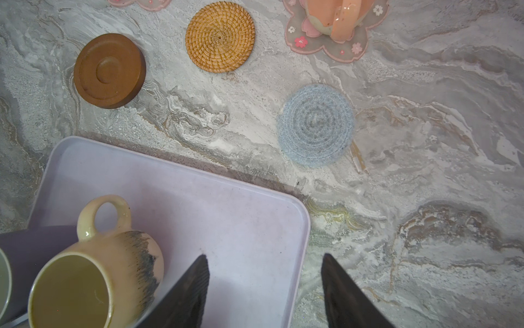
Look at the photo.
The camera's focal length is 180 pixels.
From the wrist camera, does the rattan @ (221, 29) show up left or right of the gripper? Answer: left
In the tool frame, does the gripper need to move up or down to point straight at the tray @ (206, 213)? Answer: down
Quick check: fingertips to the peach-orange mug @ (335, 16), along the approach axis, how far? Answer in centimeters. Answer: about 18.9 centimeters
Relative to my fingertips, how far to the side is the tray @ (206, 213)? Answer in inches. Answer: left 3.1 inches
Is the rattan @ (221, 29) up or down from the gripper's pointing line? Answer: up
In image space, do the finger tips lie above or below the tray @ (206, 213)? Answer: below
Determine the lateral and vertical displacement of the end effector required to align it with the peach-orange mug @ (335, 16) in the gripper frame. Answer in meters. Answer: right 0.080 meters and up 0.131 meters
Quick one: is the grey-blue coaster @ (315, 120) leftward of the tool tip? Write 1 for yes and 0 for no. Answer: 0
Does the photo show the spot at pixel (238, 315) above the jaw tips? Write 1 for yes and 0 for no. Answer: 0
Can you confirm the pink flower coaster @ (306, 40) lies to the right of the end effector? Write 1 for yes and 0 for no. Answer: 1
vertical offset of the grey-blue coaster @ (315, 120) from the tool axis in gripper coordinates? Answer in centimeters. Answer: up 2.1 centimeters
